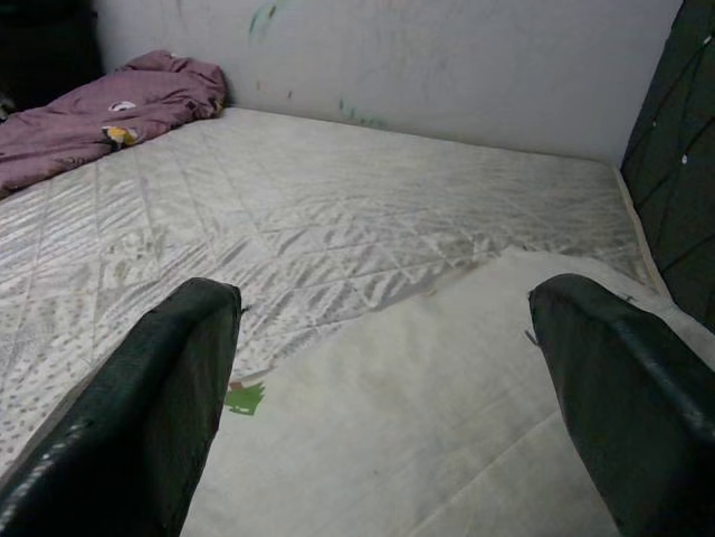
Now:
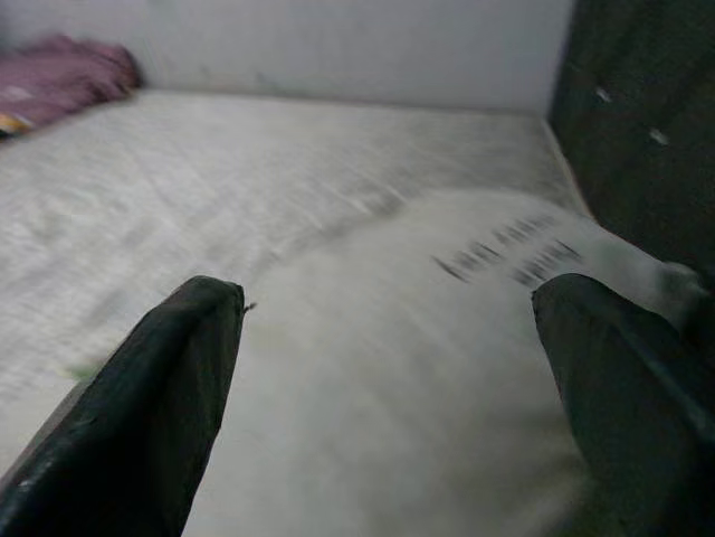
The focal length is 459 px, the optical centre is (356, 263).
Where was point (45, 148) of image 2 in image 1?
[149, 160]
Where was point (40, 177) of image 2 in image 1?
[147, 189]
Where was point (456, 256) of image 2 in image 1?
hidden
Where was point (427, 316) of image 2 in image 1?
[512, 388]
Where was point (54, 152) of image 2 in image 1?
[157, 165]
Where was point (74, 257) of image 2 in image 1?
[178, 272]
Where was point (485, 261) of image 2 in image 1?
hidden
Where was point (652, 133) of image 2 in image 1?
out of view
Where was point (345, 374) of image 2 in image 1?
[443, 435]
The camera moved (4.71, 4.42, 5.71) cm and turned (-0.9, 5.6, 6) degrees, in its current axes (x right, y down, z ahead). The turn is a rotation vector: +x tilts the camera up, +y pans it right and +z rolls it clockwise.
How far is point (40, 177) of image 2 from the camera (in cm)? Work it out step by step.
Same point in image 1: (147, 189)
Lens distortion: small
Without the rotation = (147, 189) rotated by (0.9, -5.6, -6) degrees = (82, 203)
Parallax in x = 82 - 40 = 42 px
Pixels from centre = 82 - 356 = -274 px
Depth = (focal length * move right - pixels from centre * move ahead) / parallax = (459 * 4.71 - (-274) * 5.71) / 42 = (2161.89 - (-1564.54)) / 42 = 3726.43 / 42 = 88.7 cm
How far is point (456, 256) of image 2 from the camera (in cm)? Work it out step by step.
Same point in image 1: hidden, so can't triangulate
Depth by eye ~ 36.4 cm
